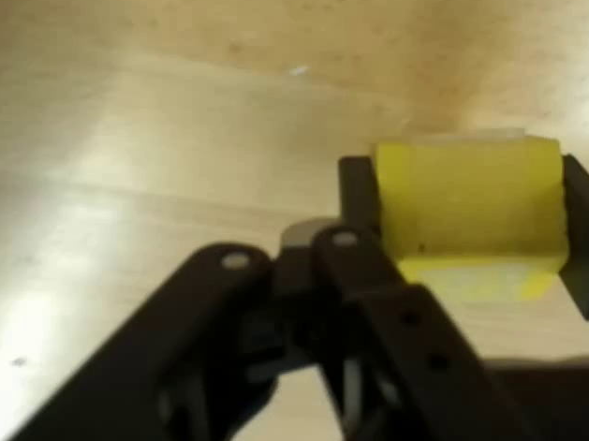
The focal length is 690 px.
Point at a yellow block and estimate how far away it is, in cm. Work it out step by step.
Position in the image: (471, 190)
Edge pixels: (467, 139), (477, 301)
Size in pixels = sqrt((477 - 467)^2 + (301 - 139)^2) = 162 px
Physical size ≈ 3.8 cm
Distance from the camera = focal length * physical size / size in pixels = 690 * 3.8 / 162 = 16.2 cm
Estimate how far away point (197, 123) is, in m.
0.207
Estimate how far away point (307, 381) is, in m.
0.250
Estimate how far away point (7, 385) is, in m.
0.253
